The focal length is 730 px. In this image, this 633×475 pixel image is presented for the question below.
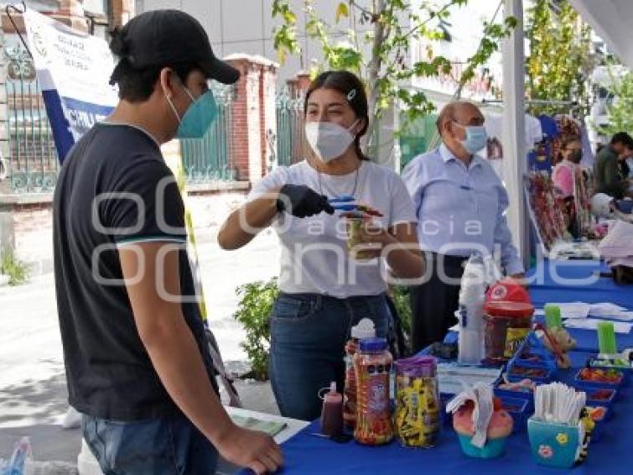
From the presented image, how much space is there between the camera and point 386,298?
2393 mm

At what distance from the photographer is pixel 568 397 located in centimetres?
152

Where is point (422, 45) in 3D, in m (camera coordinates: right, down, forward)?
(1.95, -3.54, 13.46)

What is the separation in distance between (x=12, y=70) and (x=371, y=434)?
873 cm

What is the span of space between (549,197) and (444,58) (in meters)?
1.22

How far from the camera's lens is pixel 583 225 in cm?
563

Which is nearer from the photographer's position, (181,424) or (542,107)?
(181,424)

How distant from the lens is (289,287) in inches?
88.3

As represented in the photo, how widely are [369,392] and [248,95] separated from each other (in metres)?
11.4

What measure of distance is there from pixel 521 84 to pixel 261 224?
131 inches

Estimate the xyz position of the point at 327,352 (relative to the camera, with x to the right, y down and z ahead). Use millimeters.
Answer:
(33, 344, 2179)

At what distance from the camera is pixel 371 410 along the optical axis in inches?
62.4

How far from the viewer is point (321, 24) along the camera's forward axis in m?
5.30

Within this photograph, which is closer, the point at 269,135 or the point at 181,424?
the point at 181,424

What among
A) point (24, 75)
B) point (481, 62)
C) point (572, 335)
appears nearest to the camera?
point (572, 335)

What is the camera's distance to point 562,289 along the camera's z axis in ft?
11.3

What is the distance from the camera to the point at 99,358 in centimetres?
145

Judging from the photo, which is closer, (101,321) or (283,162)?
(101,321)

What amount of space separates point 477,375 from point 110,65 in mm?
2552

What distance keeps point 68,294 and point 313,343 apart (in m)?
0.87

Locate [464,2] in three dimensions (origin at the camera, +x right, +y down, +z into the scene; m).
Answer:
(0.99, -1.56, 4.85)

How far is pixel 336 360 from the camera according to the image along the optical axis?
2.20 metres

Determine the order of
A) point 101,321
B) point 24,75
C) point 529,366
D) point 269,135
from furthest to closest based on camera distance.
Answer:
point 269,135 → point 24,75 → point 529,366 → point 101,321
